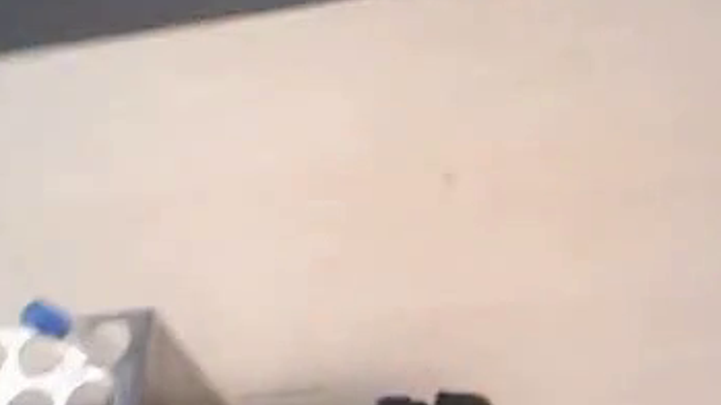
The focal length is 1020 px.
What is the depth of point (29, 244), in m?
0.580
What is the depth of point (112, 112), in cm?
64.5
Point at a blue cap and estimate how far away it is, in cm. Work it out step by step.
Location: (42, 317)
Opposite edges: (23, 308), (70, 329)
Apparent size = √((70 - 23)² + (329 - 308)²) = 51 px
Real size ≈ 1.8 cm
Depth = focal length · real size / apparent size = 1020 · 1.8 / 51 = 36.0 cm
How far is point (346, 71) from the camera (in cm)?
62.0
